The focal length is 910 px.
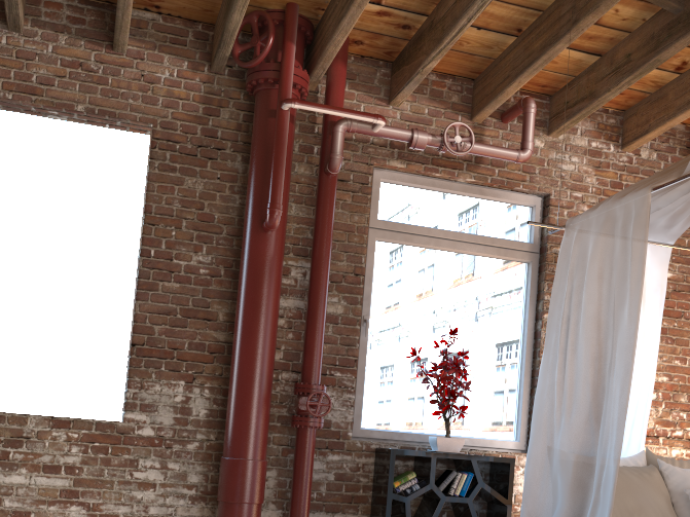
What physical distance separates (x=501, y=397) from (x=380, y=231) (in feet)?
4.58

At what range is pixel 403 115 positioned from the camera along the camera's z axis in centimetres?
616

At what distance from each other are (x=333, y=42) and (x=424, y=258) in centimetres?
155

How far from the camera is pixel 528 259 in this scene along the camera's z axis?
6.33m

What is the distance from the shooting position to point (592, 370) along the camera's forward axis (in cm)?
434

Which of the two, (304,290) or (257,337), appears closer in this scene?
(257,337)

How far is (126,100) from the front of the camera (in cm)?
567

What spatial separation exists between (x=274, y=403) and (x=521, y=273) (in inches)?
78.2

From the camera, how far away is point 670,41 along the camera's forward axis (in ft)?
17.0

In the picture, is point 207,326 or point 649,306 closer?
point 649,306

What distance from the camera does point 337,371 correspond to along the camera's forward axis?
226 inches

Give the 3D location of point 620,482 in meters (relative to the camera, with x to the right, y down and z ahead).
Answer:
(1.39, 1.12, 4.43)

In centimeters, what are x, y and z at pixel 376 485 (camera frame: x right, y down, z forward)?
(20, 143, 558)

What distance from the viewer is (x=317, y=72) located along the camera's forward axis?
18.9 feet

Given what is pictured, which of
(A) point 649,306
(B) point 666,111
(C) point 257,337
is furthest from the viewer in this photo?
(B) point 666,111

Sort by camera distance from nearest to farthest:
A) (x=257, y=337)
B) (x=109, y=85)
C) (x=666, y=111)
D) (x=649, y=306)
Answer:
(x=649, y=306) < (x=257, y=337) < (x=109, y=85) < (x=666, y=111)

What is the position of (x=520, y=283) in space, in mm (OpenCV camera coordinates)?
(1220, 172, 6307)

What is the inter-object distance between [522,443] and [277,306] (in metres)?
2.01

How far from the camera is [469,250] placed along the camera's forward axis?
6.22 meters

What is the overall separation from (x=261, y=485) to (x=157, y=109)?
93.1 inches

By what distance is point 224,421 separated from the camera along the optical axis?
548cm

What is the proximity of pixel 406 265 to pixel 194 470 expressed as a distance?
76.0 inches
